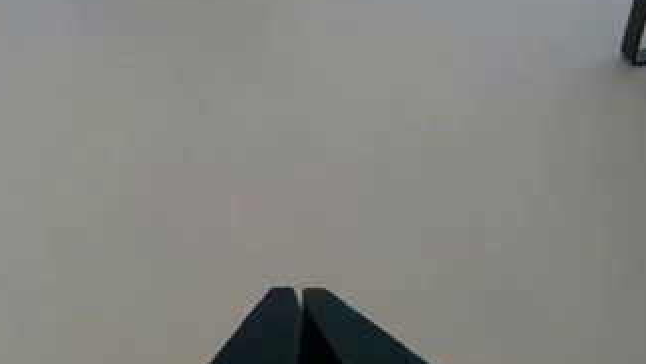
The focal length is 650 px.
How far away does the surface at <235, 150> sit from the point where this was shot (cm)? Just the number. 28.3
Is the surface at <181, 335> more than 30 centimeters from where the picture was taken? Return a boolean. False
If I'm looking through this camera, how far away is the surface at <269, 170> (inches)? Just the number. 10.6
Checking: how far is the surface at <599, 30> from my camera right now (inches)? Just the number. 13.3
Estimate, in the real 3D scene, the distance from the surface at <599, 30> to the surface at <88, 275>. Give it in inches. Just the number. 10.6
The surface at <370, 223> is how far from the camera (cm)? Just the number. 24.0
